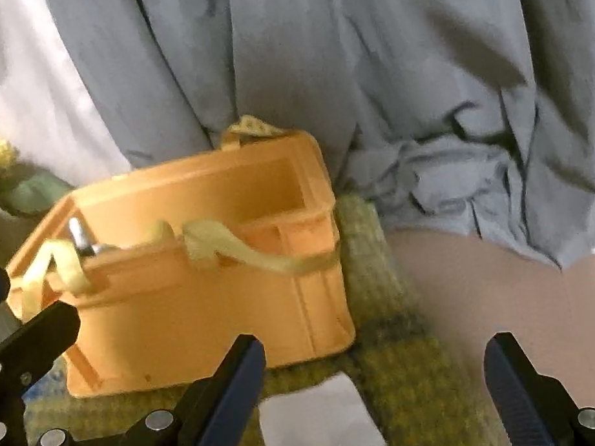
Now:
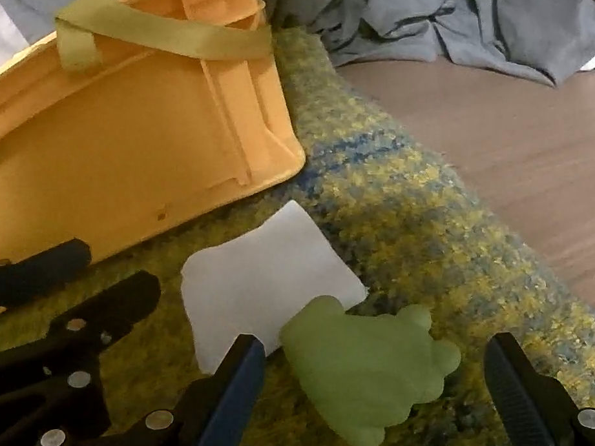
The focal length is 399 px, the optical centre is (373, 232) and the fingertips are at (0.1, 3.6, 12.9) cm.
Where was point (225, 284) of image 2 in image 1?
[291, 424]
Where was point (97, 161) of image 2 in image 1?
[202, 320]
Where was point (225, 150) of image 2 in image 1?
[299, 329]
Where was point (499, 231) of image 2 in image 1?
[481, 412]
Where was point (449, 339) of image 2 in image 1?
out of view
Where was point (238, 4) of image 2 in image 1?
[319, 233]
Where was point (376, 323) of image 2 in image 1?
out of view
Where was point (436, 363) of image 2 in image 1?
out of view
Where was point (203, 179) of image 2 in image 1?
[279, 342]
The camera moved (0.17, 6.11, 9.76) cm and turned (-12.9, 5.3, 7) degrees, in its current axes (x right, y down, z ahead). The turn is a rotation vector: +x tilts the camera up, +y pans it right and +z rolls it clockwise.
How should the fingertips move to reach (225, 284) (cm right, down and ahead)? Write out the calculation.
Same point in image 1: (291, 424)
Lens distortion: noticeable, but triangulation still works here
With the camera's turn undone = (291, 424) rotated by (12.9, -5.3, -7) degrees = (277, 335)
Disparity in x = 277 - 225 = 52 px
Pixels from centre = 277 - 373 = -96 px
Depth = (focal length * move right - pixels from centre * move ahead) / disparity = (399 * 0.17 - (-96) * 9.76) / 52 = (67.83 - (-936.96)) / 52 = 1004.79 / 52 = 19.3 cm
Right of the camera: about -7.5 cm
Down from the camera: about 2.6 cm
Offset = (right, down, depth) - fingertips = (-7.5, 2.6, 19.3) - (0.1, 3.6, 12.9) = (-7.6, -1.0, 6.4) cm
Would the fingertips close on that exact spot? no
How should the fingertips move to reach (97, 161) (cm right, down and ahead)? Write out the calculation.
Same point in image 1: (202, 320)
Lens distortion: too large to triangulate
Estimated depth: about 18.2 cm
Right of the camera: about -15.5 cm
Down from the camera: about -4.0 cm
Offset = (right, down, depth) - fingertips = (-15.5, -4.0, 18.2) - (0.1, 3.6, 12.9) = (-15.6, -7.6, 5.3) cm
Would the fingertips close on that exact spot? no
